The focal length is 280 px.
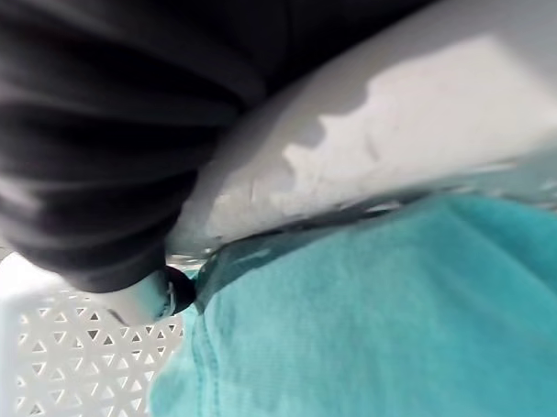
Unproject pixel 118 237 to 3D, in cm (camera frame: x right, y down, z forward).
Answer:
(-3.9, 0.7, 6.7)

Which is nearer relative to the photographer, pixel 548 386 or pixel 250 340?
pixel 548 386

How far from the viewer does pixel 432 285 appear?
0.214ft

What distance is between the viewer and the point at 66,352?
0.148 metres

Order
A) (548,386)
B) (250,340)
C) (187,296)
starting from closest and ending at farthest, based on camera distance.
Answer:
(548,386) < (250,340) < (187,296)

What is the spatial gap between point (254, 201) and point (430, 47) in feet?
0.170

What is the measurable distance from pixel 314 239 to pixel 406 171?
3.3 cm

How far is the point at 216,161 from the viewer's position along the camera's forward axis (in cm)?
7.8

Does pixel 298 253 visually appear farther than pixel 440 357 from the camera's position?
Yes

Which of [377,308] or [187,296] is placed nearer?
[377,308]

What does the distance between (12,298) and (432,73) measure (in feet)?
0.651

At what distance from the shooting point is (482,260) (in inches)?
2.51

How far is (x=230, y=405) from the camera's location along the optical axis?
0.076 meters

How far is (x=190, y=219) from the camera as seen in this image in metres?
0.088

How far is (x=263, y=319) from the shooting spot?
0.262ft

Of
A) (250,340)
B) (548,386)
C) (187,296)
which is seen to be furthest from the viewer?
(187,296)

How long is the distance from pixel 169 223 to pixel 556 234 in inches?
3.79

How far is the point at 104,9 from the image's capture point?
0.114ft

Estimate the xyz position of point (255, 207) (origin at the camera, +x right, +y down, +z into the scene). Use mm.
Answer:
(-7, 0, 80)

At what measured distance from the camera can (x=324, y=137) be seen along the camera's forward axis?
6.4 centimetres

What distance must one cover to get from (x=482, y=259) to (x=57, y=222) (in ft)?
0.309

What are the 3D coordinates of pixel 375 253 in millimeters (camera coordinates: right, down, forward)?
(25, 12, 72)

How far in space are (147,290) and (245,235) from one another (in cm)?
3.8
